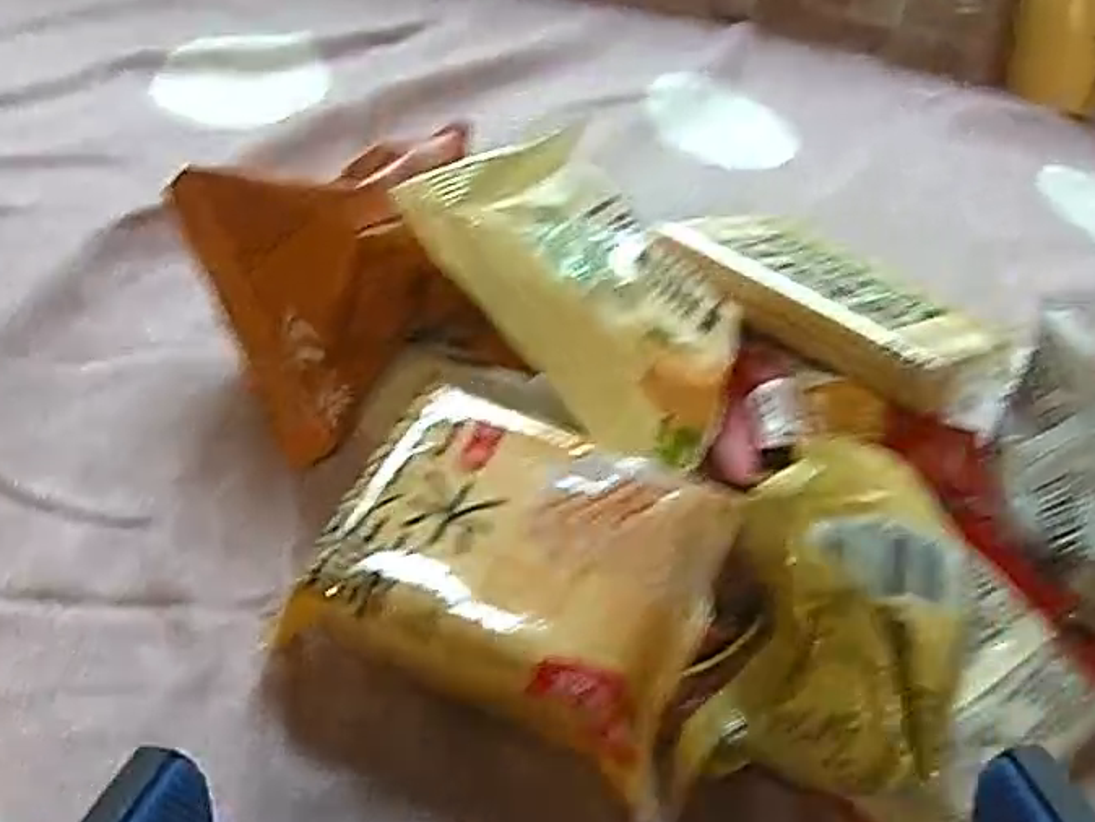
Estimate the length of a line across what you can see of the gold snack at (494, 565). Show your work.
Actual size ~ 7.6 cm
Endpoints: (345, 498), (691, 655)
Apparent size = sqrt((691 - 345)**2 + (655 - 498)**2) = 380 px
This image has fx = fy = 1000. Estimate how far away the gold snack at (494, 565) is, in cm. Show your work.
Depth = focal length * actual size / apparent size = 1000 * 7.6 / 380 = 20.0 cm
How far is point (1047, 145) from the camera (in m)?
0.483
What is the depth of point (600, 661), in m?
0.182
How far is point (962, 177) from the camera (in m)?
0.424
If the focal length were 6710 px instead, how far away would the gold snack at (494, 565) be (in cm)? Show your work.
Depth = focal length * actual size / apparent size = 6710 * 7.6 / 380 = 134.2 cm
